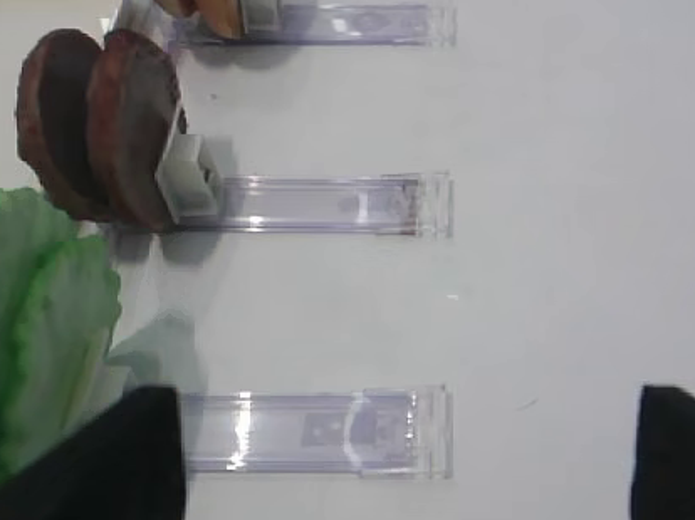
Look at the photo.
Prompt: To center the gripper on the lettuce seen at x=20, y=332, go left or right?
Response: left

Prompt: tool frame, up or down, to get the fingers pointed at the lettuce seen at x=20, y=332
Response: down

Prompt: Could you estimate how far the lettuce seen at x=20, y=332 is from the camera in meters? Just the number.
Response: 0.256

